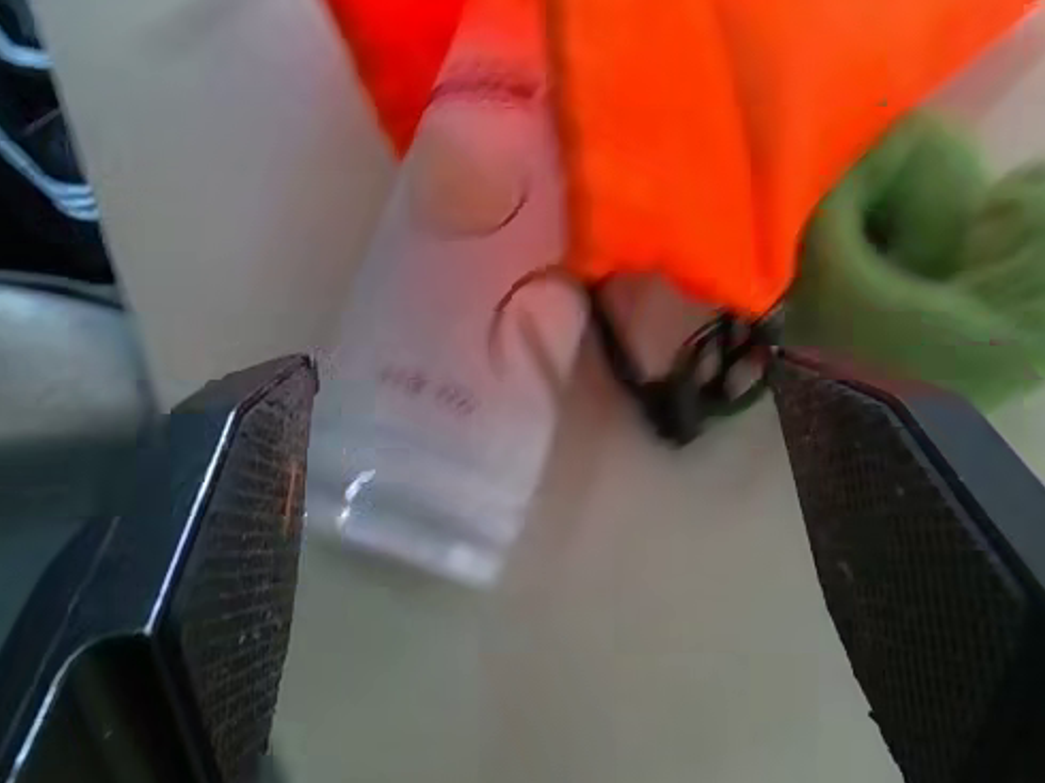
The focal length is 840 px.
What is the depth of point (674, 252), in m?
0.139
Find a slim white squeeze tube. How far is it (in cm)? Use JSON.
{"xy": [438, 408], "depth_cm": 15.9}
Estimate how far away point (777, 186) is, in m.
0.150
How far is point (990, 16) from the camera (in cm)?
19.2
